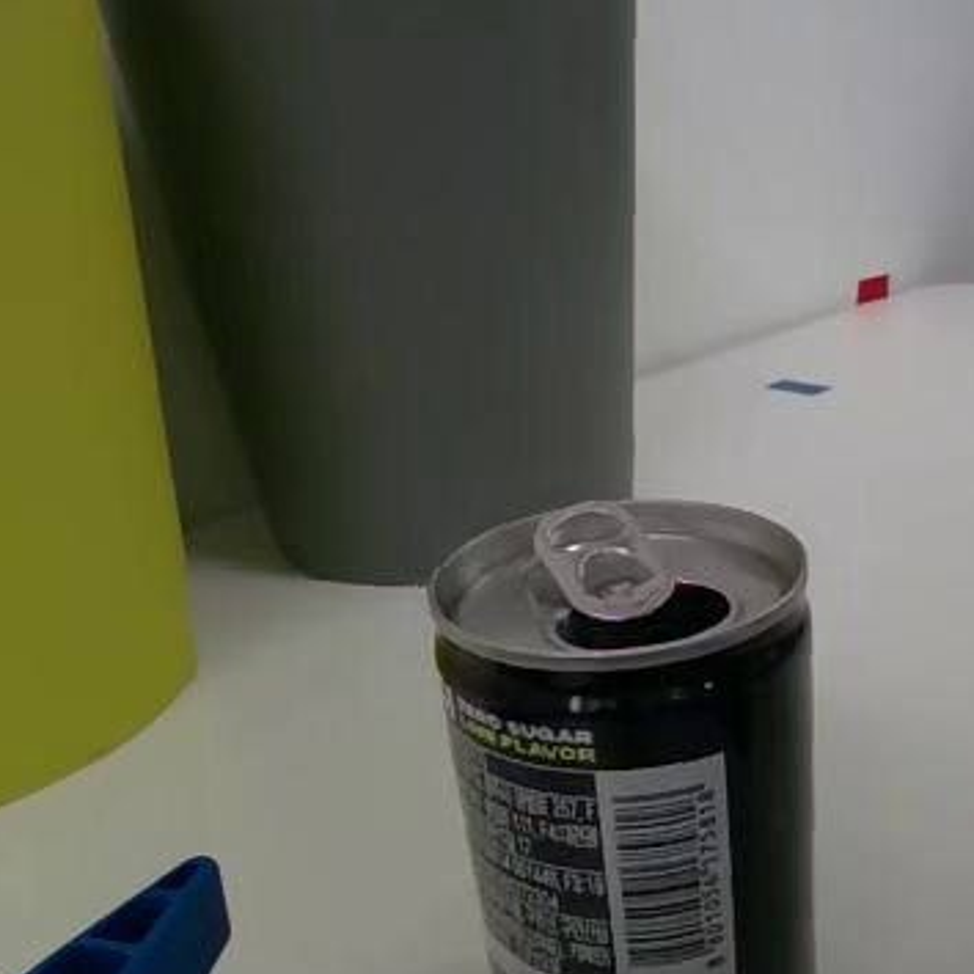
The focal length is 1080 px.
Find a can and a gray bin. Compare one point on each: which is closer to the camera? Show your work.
Can: at (631, 741), depth ≈ 12.9 cm
Gray bin: at (403, 191), depth ≈ 34.7 cm
Comparison: 12.9 < 34.7
Closer: can
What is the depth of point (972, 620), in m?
0.351
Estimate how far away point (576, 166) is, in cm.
37.3
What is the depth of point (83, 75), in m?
0.283
